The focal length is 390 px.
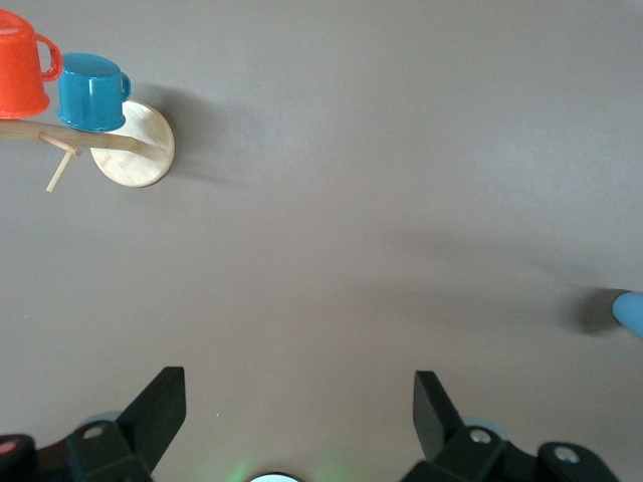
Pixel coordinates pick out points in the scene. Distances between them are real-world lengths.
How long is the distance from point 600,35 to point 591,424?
24.84 inches

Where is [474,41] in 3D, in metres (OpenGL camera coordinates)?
(0.220, 0.298, -0.565)

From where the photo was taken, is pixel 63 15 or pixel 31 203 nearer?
pixel 63 15

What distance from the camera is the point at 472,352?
25.92 inches

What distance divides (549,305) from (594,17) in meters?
0.435

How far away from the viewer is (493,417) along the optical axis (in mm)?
680

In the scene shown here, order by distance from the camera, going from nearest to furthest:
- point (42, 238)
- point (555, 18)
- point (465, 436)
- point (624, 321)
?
1. point (465, 436)
2. point (555, 18)
3. point (624, 321)
4. point (42, 238)

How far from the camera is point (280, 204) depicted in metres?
0.621

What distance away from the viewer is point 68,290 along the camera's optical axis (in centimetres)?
66.1

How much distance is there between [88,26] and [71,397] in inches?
24.59

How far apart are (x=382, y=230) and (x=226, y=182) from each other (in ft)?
0.850

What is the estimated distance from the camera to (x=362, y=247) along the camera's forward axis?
2.067 feet

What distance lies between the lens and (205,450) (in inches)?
28.05

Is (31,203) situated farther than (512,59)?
Yes

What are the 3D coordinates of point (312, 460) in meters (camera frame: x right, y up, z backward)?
(-0.021, -0.394, -0.709)

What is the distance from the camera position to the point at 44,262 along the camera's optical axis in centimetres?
65.3

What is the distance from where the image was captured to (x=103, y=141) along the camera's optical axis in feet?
1.675
